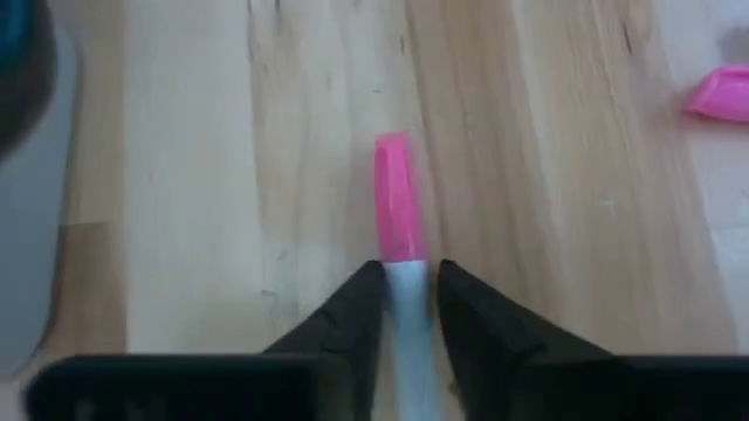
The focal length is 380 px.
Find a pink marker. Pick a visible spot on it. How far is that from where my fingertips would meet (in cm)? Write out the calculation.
Where the fingertips would meet: pixel (412, 280), depth ≈ 11.0 cm
Pink marker: pixel (396, 192), depth ≈ 10.6 cm
Forward = object depth − fingertip depth = 10.6 − 11.0 = -0.4 cm
Right of the fingertips ≈ -0.5 cm
Down from the fingertips ≈ -2.5 cm
Total distance = √(forward² + right² + down²) = √((-0.4)² + (-0.5)² + (-2.5)²) = 2.6 cm
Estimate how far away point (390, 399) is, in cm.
10.5
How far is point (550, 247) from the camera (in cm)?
11.1
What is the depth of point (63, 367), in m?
0.035
